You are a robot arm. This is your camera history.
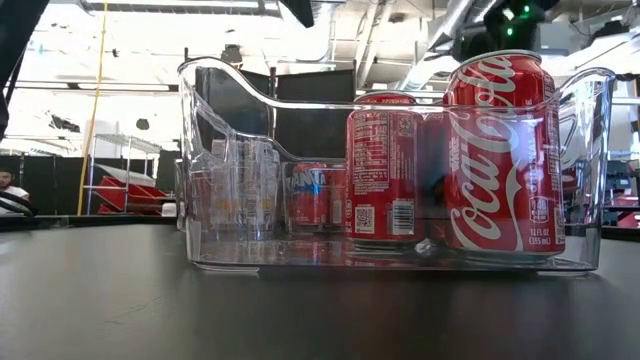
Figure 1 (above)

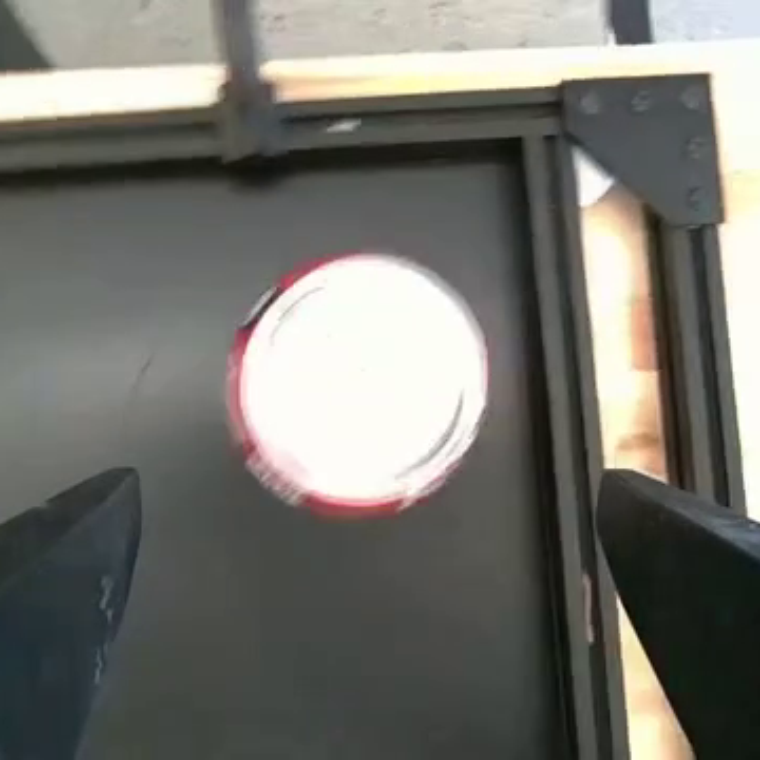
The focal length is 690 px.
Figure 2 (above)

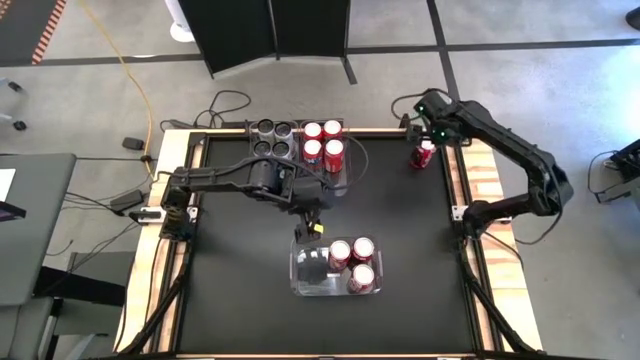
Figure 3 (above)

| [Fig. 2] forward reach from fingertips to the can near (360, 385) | 5.0 cm. |
